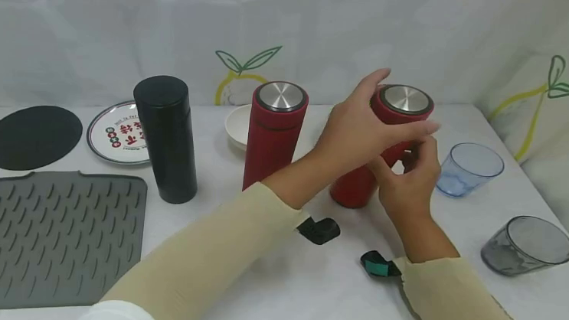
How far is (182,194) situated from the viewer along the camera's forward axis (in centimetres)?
54.5

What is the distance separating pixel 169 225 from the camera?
526mm

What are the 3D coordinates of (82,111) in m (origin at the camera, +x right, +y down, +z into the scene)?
(-0.422, -0.116, 0.695)

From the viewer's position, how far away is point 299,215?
0.411m

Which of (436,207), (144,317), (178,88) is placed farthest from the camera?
(436,207)

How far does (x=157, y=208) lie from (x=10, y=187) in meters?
0.254

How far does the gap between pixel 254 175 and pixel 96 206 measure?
0.857 ft

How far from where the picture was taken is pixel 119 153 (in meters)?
0.595

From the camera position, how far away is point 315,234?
41.4cm

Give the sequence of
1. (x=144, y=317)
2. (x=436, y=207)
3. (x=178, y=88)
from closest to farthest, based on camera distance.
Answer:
(x=144, y=317) → (x=178, y=88) → (x=436, y=207)

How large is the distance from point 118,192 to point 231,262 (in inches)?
11.27

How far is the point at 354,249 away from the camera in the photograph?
0.539 m

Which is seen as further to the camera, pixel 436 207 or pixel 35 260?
pixel 436 207

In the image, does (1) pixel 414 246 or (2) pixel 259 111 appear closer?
(2) pixel 259 111

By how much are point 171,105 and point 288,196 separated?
179 millimetres

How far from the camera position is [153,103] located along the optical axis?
15.74 inches

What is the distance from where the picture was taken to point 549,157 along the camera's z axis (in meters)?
0.681

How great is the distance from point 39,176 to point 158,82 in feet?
1.072

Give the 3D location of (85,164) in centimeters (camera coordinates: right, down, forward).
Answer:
(-34.3, 0.8, 56.9)

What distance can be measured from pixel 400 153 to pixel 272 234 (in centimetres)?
22.7

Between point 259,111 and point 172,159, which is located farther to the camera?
point 172,159

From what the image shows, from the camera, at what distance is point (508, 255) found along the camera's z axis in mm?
529

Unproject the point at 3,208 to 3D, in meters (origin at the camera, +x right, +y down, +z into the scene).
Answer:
(-0.439, 0.084, 0.490)
